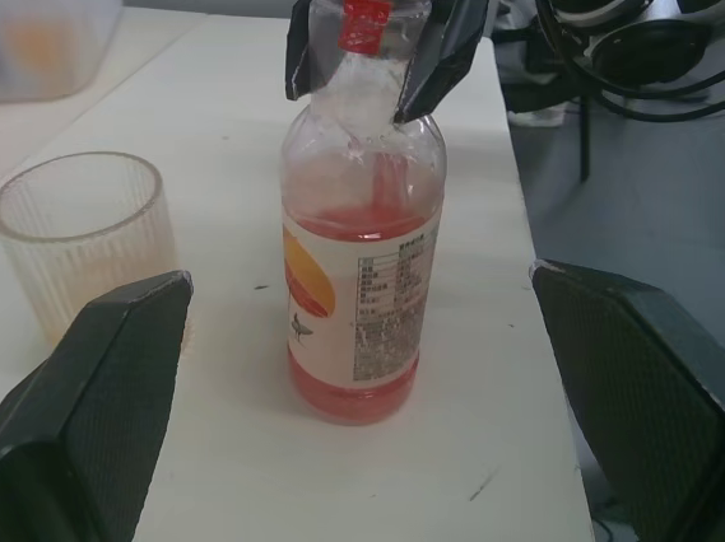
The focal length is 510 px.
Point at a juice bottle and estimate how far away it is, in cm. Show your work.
Location: (361, 176)
Endpoints: (282, 177), (445, 177)
Span in the image = 445 − 282 = 163 px
Physical span ≈ 5.7 cm
Depth = focal length × physical span ÷ span in the image = 510 × 5.7 ÷ 163 = 17.8 cm
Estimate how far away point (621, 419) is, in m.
0.071
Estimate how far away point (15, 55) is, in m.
0.448
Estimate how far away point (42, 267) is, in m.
0.195
